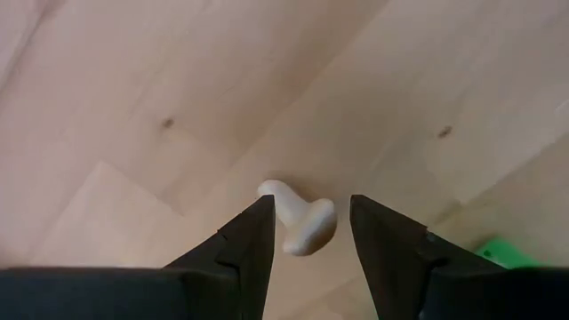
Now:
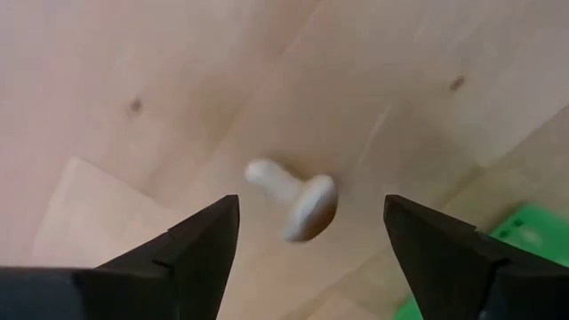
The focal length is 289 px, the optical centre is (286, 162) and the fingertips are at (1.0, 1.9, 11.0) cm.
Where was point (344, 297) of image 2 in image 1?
[331, 308]
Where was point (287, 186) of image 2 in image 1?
[295, 205]
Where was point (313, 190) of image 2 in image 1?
[318, 212]
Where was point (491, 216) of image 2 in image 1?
[465, 245]
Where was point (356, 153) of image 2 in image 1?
[355, 182]
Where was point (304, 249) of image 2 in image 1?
[301, 263]
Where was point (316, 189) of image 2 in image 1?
[320, 211]
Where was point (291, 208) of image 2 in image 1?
[298, 225]
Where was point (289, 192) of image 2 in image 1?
[296, 211]
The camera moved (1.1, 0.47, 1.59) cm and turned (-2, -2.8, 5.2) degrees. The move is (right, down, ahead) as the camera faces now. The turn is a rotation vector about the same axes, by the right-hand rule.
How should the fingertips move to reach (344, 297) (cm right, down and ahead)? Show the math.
Same point in image 1: (331, 308)
Lens distortion: small
Corrected for the turn = (331, 308) rotated by (2, 2.8, -5.2) degrees = (357, 292)
Parallax in x = 357 − 344 = 13 px
Pixels from centre = 357 − 286 = 71 px
Depth = (focal length × move right − pixels from centre × move ahead) ÷ parallax = (289 × 1.1 − 71 × 1.59) ÷ 13 = (317.9 − 112.89) ÷ 13 = 205.01 ÷ 13 = 15.8 cm
Right of the camera = (x − centre x) × depth ÷ focal length = (344 − 286) × 15.8 ÷ 289 = 3.2 cm
Down from the camera = (y − centre y) × depth ÷ focal length = (297 − 162) × 15.8 ÷ 289 = 7.4 cm
Offset = (right, down, depth) − fingertips = (3.2, 7.4, 15.8) − (1.0, 1.9, 11.0) = (2.2, 5.5, 4.8) cm
Between the fingers? no
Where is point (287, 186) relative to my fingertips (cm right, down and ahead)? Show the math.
Same point in image 1: (295, 205)
Lens distortion: small
Corrected for the turn = (295, 205) rotated by (2, 2.8, -5.2) degrees = (312, 193)
Parallax in x = 312 − 287 = 25 px
Pixels from centre = 312 − 286 = 26 px
Depth = (focal length × move right − pixels from centre × move ahead) ÷ parallax = (289 × 1.1 − 26 × 1.59) ÷ 25 = (317.9 − 41.34) ÷ 25 = 276.56 ÷ 25 = 11.1 cm
Right of the camera = (x − centre x) × depth ÷ focal length = (287 − 286) × 11.1 ÷ 289 = 0.0 cm
Down from the camera = (y − centre y) × depth ÷ focal length = (186 − 162) × 11.1 ÷ 289 = 0.9 cm
Offset = (right, down, depth) − fingertips = (0.0, 0.9, 11.1) − (1.0, 1.9, 11.0) = (-1.0, -1.0, 0.1) cm
Between the fingers? yes
